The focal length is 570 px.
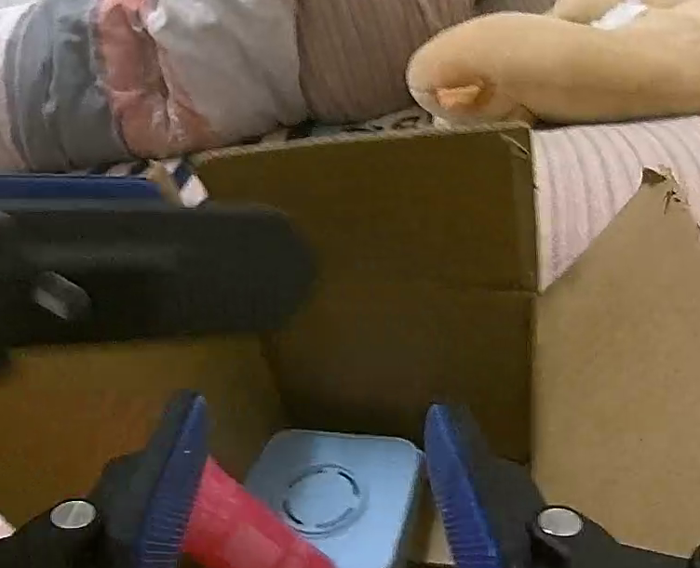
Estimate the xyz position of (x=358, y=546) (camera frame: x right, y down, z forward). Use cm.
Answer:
(0.5, 11.3, 22.9)

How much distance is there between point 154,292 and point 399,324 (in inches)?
7.11

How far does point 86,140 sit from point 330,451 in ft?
1.927

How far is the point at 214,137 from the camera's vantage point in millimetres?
688

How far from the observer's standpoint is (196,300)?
3.06 inches

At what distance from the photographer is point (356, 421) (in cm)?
29.4

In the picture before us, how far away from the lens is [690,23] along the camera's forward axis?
0.404 m

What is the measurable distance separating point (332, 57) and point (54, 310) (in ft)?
2.018

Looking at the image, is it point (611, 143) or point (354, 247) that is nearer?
point (354, 247)

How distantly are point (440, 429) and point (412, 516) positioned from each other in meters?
0.158

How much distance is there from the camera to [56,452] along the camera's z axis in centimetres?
15.9

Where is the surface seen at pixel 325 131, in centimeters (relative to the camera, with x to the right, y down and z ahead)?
(-3.0, -19.2, 70.7)

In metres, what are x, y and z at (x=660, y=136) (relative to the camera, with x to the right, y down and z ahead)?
(0.214, -0.098, 0.342)

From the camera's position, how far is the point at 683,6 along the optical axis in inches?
17.13

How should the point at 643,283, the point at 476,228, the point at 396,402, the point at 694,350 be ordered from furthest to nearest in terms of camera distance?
the point at 396,402
the point at 476,228
the point at 643,283
the point at 694,350

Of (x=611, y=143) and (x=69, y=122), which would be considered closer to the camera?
(x=611, y=143)

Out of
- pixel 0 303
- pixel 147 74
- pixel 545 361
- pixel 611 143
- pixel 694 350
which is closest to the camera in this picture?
pixel 0 303

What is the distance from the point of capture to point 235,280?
8.1 cm

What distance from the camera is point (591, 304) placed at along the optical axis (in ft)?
0.582

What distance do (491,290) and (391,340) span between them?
0.176ft

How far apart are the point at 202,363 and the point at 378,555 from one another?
11.2 centimetres

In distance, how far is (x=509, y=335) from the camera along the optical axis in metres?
0.233

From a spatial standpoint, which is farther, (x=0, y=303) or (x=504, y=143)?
(x=504, y=143)
